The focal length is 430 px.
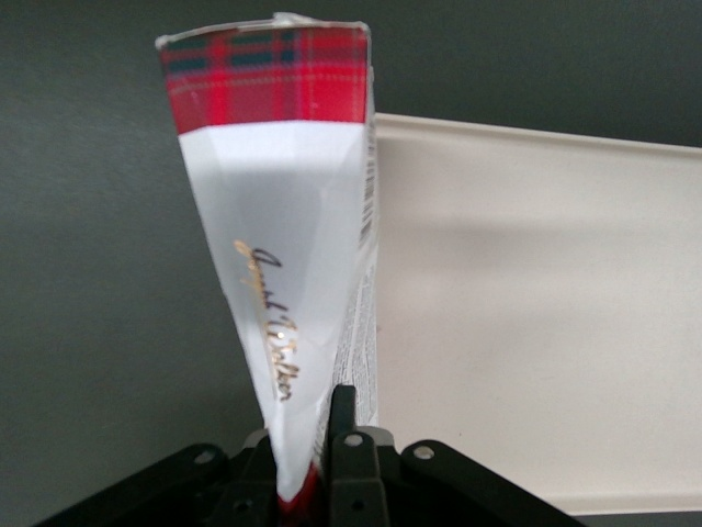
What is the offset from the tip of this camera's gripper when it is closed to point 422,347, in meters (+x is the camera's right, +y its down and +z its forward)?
(0.058, 0.000, 0.120)

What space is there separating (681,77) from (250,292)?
0.32 m

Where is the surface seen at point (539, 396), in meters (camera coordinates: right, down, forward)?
(0.133, 0.092, 0.304)

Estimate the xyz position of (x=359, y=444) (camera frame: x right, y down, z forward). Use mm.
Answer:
(1, 47, 114)

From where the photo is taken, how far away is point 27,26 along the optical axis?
21.9cm

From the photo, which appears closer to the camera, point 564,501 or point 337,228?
point 337,228

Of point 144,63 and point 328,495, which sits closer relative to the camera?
point 328,495

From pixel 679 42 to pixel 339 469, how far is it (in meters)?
0.33

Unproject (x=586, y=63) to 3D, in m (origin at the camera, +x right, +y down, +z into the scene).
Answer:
(0.144, -0.128, 0.262)

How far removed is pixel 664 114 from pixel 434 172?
0.16m

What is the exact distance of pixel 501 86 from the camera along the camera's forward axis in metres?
0.26

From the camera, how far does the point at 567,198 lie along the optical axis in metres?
0.28

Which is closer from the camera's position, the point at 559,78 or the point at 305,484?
the point at 305,484

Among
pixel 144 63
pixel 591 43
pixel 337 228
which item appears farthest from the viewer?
pixel 591 43

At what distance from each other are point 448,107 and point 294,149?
0.659 ft

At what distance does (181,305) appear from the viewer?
25.7cm

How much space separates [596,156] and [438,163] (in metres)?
0.11

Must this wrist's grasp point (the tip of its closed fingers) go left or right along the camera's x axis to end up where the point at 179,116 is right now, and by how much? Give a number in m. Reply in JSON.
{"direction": "left", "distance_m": 0.022}

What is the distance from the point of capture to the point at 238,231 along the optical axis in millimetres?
85

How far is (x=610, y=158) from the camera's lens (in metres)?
0.28

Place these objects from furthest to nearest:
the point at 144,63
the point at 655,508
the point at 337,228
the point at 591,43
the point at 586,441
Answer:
the point at 655,508 → the point at 586,441 → the point at 591,43 → the point at 144,63 → the point at 337,228

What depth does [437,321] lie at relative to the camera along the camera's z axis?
11.07 inches

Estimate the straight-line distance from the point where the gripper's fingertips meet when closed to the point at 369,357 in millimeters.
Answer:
76

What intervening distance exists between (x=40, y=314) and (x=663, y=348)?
417 mm

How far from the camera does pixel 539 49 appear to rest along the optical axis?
257 mm

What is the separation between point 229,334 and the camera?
0.27 meters

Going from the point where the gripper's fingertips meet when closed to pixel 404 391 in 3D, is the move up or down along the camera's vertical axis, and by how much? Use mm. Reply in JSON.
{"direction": "down", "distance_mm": 30}
